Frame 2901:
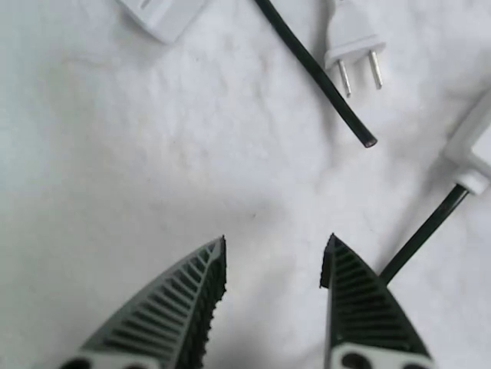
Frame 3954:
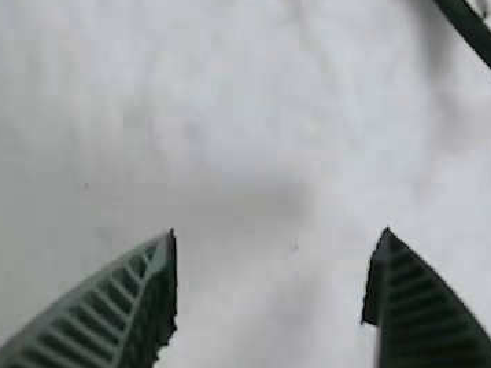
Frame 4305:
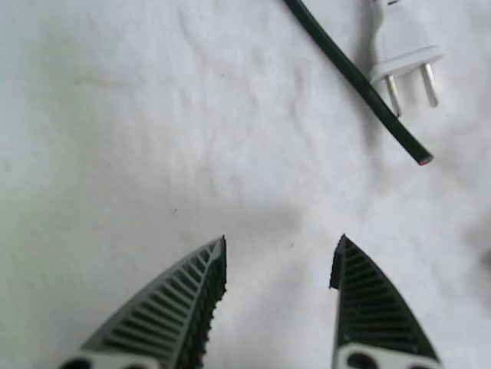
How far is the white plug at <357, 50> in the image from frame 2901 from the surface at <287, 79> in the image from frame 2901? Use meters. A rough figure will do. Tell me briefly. Roughly 0.03 meters in a straight line.
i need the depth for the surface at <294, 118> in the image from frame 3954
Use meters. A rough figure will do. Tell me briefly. I'd say 0.14 meters.
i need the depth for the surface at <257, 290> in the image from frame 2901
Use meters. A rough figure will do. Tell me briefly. It's roughly 0.16 meters from the lens.
